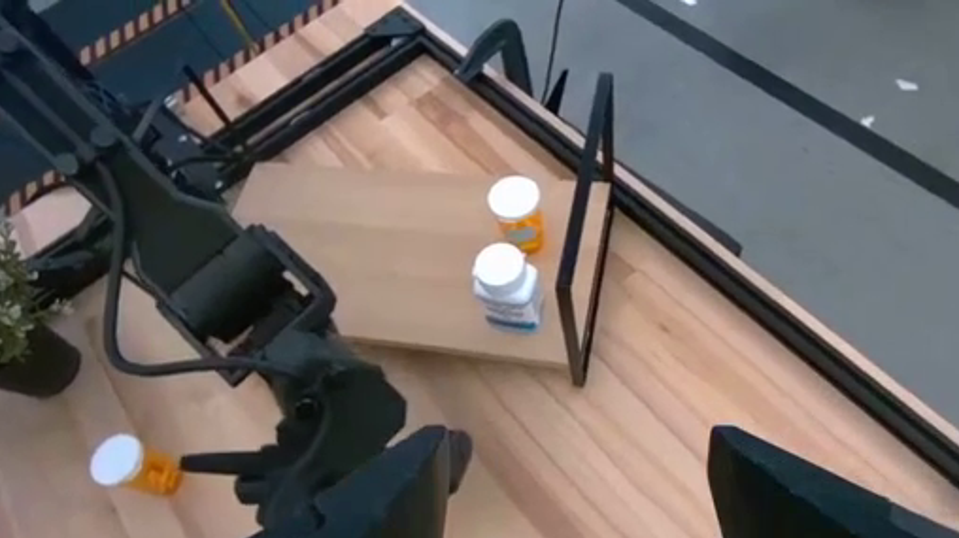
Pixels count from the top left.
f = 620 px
Side of the white bottle at <504, 276> with respect to the end effector: left or right?
left
